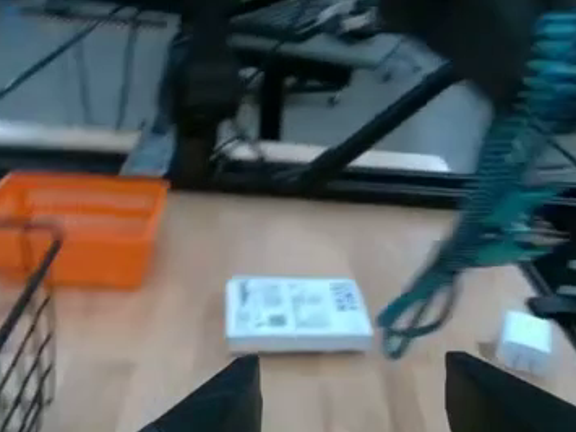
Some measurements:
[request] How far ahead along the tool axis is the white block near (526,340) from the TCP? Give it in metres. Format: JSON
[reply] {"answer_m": 0.285}
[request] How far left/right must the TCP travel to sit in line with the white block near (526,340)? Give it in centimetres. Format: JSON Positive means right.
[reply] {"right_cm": 17.1}
